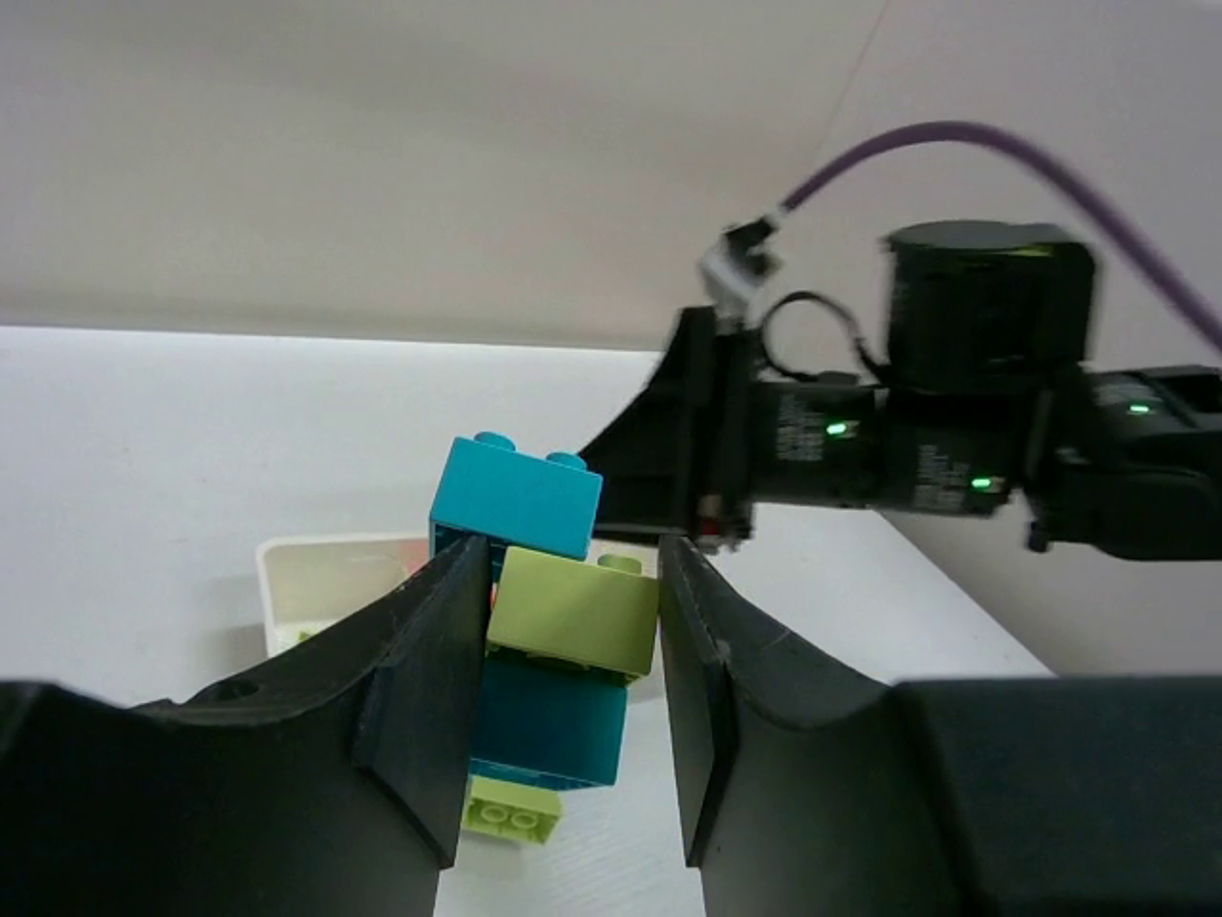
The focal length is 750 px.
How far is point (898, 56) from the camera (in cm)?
84.1
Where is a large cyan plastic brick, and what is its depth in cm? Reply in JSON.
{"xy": [548, 726], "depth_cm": 14.2}
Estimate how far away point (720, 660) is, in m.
0.09
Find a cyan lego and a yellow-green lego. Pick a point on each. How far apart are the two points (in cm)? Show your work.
Cyan lego: pixel (516, 497), depth ≈ 15.3 cm
Yellow-green lego: pixel (566, 610), depth ≈ 14.2 cm
Offset in the image plane ≈ 2.4 cm
Depth offset = 15.3 - 14.2 = 1.1 cm
Total distance = √(offset in the image plane² + depth offset²) = √(2.4² + 1.1²) = 2.6 cm
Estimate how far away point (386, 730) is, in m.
0.07
